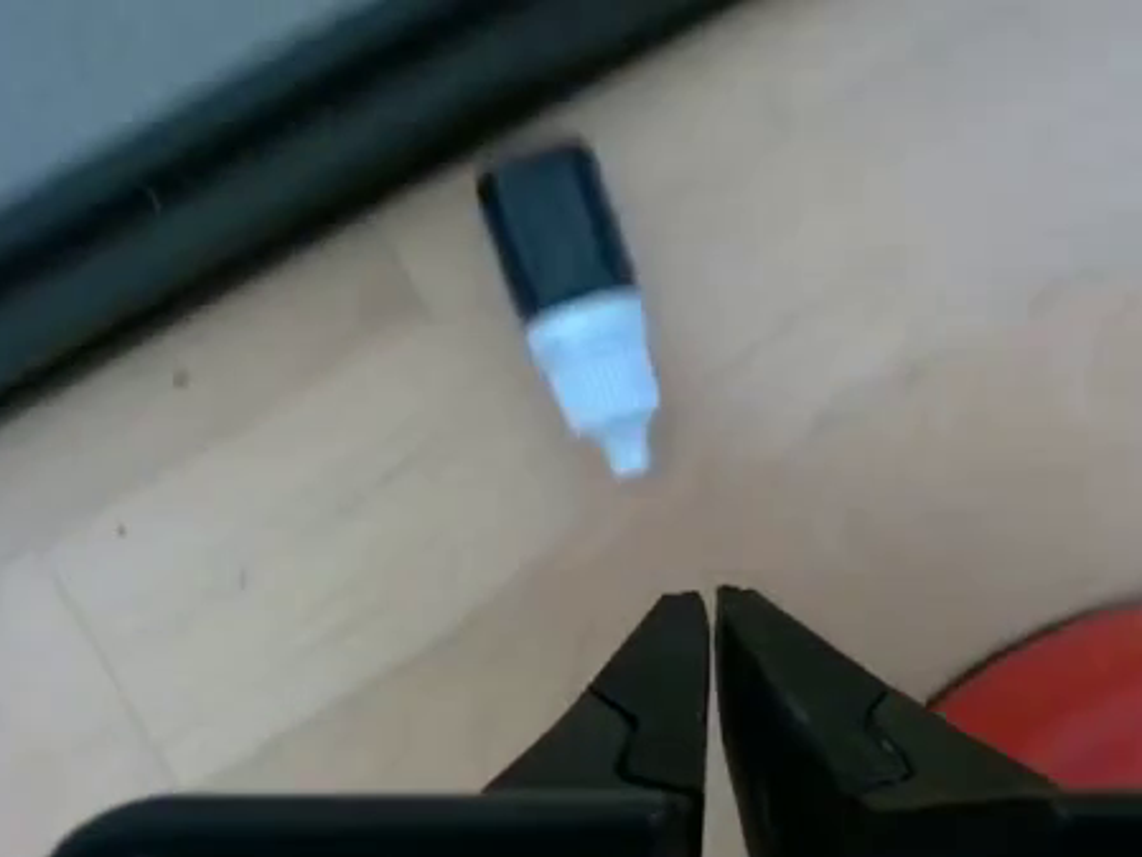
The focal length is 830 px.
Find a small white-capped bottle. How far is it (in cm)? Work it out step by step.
Position in the image: (550, 217)
Edges: (530, 156), (636, 474)
Span in the image = sqrt((636 - 530)^2 + (474 - 156)^2) = 335 px
True span ≈ 5.0 cm
Distance = focal length * true span / span in the image = 830 * 5.0 / 335 = 12.4 cm
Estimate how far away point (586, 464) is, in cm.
12.9
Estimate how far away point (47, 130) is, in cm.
12.4
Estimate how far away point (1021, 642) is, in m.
0.131
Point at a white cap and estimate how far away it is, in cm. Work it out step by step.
Position in the image: (583, 334)
Edges: (580, 299), (615, 476)
Span in the image = sqrt((615 - 580)^2 + (476 - 299)^2) = 180 px
True span ≈ 2.8 cm
Distance = focal length * true span / span in the image = 830 * 2.8 / 180 = 12.9 cm
